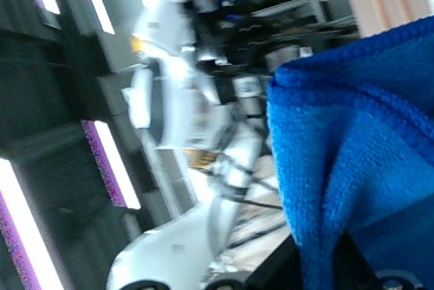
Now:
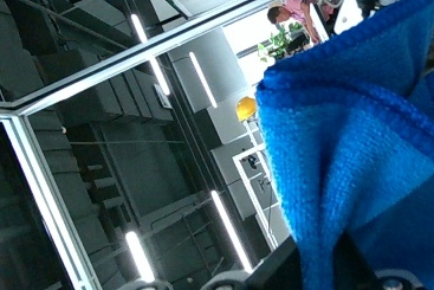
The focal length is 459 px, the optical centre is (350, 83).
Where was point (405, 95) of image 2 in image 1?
moved
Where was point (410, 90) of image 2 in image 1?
moved
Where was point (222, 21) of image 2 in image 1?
out of view
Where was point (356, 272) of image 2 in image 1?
on the gripper
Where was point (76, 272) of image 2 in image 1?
out of view
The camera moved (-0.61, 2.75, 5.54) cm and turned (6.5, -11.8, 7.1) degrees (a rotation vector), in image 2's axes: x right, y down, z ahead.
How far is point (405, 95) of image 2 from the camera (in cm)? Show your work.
Same point in image 1: it moved, so can't triangulate
Depth by eye ≈ 14.9 cm
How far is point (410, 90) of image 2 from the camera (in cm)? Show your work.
Same point in image 1: it moved, so can't triangulate
Depth by eye ≈ 15.0 cm
